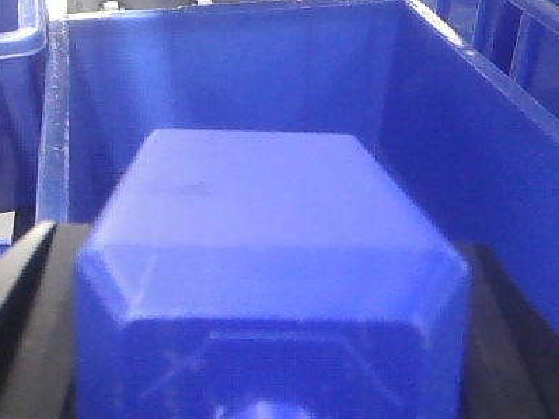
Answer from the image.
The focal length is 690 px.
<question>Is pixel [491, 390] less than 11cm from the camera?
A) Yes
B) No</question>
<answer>A</answer>
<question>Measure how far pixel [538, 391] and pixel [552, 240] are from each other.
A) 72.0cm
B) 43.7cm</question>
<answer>B</answer>
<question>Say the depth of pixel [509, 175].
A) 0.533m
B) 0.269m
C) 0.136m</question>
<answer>A</answer>
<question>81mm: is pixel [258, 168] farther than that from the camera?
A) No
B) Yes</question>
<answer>B</answer>
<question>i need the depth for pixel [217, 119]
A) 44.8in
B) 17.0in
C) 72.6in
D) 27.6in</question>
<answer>D</answer>
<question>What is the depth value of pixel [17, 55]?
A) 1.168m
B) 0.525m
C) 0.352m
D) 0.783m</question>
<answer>B</answer>
